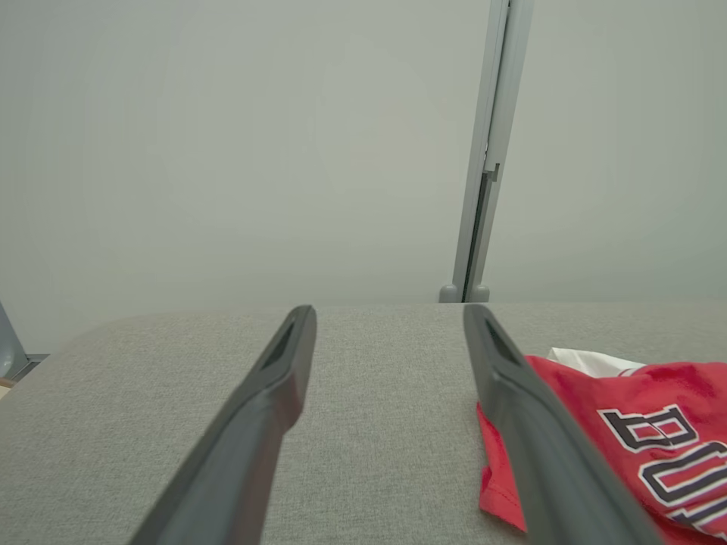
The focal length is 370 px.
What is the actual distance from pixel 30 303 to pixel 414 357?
2.834ft

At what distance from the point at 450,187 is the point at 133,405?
617mm

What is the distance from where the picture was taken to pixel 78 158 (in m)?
0.69

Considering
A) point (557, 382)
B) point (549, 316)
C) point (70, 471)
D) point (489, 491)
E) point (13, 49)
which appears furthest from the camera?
point (13, 49)

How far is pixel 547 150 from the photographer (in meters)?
0.70

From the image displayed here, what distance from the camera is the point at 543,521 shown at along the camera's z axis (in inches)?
2.20

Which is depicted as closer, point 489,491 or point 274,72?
point 489,491

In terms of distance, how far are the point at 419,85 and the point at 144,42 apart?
0.45 m

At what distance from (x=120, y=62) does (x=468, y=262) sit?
2.385ft

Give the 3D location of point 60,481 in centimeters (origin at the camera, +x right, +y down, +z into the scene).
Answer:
(-21.0, 14.5, 25.9)

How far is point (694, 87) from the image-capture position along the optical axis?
2.135ft

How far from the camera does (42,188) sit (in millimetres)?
709

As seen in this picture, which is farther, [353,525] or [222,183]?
[222,183]

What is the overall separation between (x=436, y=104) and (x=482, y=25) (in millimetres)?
142

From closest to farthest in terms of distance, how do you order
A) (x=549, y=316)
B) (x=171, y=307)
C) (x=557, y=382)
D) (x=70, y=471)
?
(x=557, y=382)
(x=70, y=471)
(x=549, y=316)
(x=171, y=307)

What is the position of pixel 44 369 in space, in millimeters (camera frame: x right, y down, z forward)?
(-328, 100, 395)

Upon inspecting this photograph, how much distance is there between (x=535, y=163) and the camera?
2.344 feet

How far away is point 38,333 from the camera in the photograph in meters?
0.84

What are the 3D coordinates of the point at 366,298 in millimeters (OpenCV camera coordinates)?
(6, 60, 827)

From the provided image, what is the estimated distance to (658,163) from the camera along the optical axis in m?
0.71

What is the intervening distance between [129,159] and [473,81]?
24.62 inches

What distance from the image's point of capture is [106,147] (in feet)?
2.25

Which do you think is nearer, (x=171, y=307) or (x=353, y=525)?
(x=353, y=525)
